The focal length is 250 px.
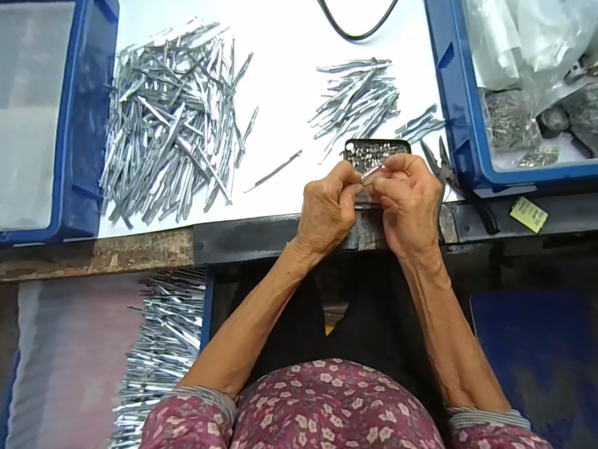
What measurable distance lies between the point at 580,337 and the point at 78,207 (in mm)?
1358

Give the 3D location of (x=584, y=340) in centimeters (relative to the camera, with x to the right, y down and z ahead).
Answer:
(93.7, 38.0, 83.6)

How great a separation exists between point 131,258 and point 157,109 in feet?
0.693

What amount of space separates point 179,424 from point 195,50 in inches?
19.20

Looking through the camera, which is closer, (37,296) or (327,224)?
(327,224)

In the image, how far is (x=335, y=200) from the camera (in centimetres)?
26.1

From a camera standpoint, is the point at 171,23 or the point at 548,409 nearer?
the point at 171,23

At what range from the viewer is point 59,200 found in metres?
0.272

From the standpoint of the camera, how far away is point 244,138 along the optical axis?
37.6cm

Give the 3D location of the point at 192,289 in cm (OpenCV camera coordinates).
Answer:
(-19.5, 11.7, 46.5)

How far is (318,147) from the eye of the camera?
0.376m

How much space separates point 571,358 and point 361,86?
44.19 inches

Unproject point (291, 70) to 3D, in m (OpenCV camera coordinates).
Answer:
(-0.011, -0.249, 0.412)

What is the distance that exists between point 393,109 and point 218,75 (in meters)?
0.277

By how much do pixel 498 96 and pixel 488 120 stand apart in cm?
5.0

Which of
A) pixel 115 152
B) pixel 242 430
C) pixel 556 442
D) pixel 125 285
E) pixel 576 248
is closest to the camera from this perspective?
pixel 242 430

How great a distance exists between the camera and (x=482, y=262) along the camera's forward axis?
3.474 feet

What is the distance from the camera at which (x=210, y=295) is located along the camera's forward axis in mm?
432

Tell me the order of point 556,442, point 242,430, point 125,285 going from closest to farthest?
point 242,430, point 125,285, point 556,442

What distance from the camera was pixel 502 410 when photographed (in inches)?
9.97

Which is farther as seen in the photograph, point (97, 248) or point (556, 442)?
point (556, 442)

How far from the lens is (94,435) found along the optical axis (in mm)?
467

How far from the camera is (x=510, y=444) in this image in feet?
0.718
